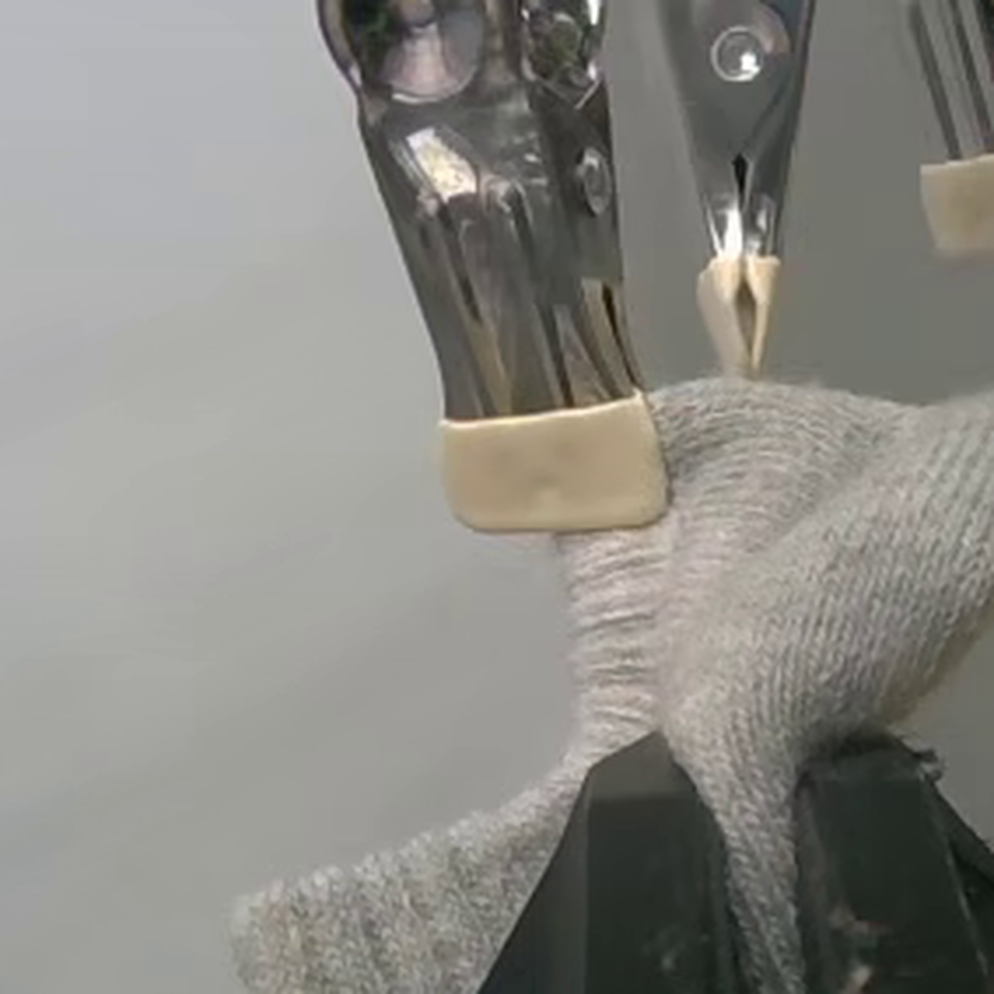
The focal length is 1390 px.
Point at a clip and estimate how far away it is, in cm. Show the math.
Pixel: (519, 453)
Edges: (386, 205), (615, 175)
Apparent span = sqrt((615 - 386)^2 + (205 - 175)^2) = 231 px
Actual span ≈ 1.9 cm
Depth = focal length * actual span / apparent span = 1390 * 1.9 / 231 = 11.4 cm
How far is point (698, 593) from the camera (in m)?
0.108
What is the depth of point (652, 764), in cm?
9.4
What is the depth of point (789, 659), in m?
0.094
